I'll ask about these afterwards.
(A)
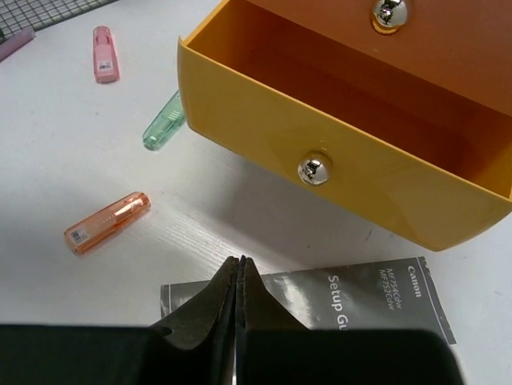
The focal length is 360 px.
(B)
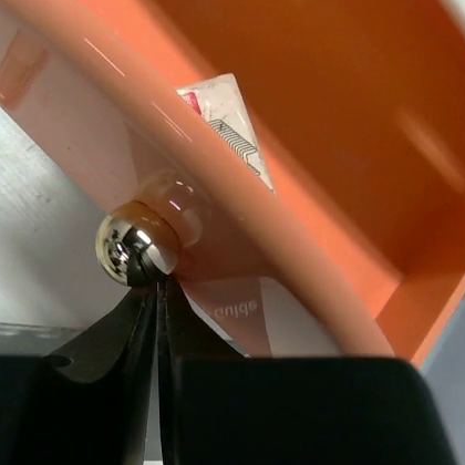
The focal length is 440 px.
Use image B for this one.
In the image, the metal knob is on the left.
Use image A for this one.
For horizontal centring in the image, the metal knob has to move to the left.
